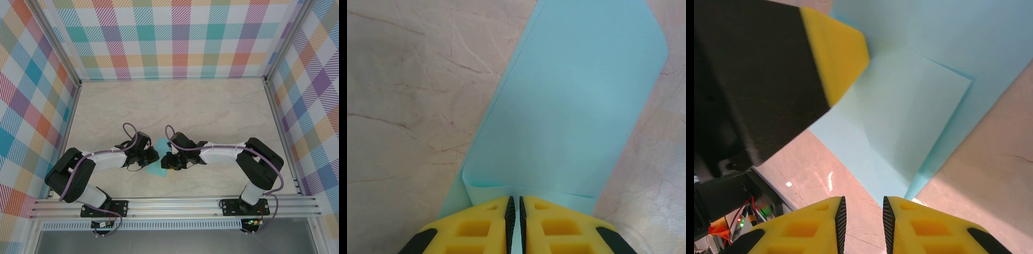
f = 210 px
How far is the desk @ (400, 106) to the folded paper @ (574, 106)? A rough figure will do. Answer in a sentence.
The Euclidean distance from the desk @ (400, 106) to the folded paper @ (574, 106) measures 7 cm.
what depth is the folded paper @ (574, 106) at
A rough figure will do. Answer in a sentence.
The distance from the camera to the folded paper @ (574, 106) is 10 cm.
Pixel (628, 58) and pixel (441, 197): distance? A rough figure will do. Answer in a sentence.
The estimated distance from pixel (441, 197) to pixel (628, 58) is 12 cm.
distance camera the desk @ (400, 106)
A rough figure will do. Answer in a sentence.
In this image, the depth of the desk @ (400, 106) is roughly 6 cm.
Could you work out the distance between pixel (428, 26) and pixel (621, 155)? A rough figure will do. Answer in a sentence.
The straight-line distance between pixel (428, 26) and pixel (621, 155) is 13 cm.
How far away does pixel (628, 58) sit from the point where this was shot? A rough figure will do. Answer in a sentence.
Seen from the camera, pixel (628, 58) lies at a depth of 11 cm.
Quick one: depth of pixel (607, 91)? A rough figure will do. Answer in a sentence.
Pixel (607, 91) lies at roughly 11 cm from the camera.
